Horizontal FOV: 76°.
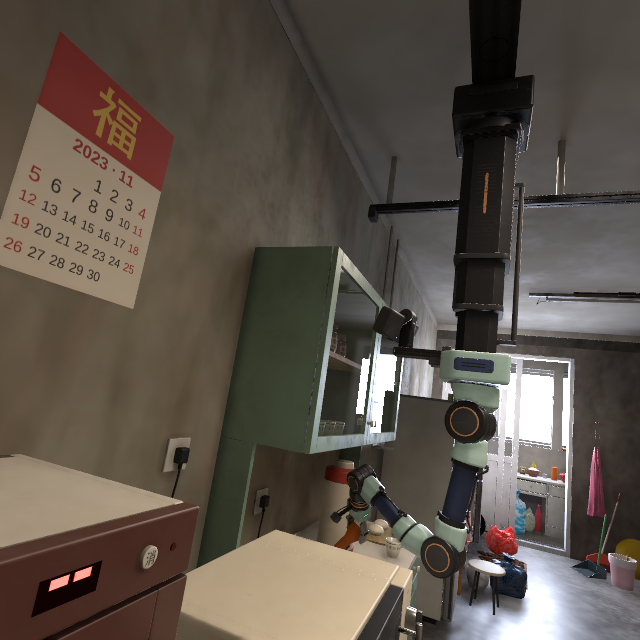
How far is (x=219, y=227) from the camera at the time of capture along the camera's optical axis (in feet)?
3.921

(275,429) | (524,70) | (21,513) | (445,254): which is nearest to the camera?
(21,513)

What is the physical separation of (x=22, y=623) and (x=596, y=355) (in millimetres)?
6203

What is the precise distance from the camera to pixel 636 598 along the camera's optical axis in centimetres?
388.5

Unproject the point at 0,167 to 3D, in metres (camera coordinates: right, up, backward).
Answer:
(-0.518, 0.247, -0.665)

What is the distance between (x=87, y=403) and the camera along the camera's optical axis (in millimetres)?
834

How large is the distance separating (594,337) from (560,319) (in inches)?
31.96

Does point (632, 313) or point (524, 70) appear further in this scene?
point (632, 313)

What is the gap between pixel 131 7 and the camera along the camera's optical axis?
87.6 cm

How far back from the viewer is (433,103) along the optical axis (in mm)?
1823

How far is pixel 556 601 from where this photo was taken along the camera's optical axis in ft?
11.614

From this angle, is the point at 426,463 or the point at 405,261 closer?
the point at 426,463

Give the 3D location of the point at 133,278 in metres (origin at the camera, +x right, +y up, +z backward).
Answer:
(-0.419, 0.093, -0.921)

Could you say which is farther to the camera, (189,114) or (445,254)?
(445,254)

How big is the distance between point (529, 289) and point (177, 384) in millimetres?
3851

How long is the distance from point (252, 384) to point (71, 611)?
35.49 inches

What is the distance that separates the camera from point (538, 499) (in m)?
6.307

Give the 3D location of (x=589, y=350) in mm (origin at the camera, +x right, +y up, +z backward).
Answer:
(3472, -393, -5284)

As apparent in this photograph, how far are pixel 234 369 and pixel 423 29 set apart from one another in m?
1.379

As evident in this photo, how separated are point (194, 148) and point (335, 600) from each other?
107.3 centimetres

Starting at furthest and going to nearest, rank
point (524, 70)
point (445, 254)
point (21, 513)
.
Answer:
point (445, 254), point (524, 70), point (21, 513)

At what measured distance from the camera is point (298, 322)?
4.098 ft

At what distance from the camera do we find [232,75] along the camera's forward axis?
1.210 meters
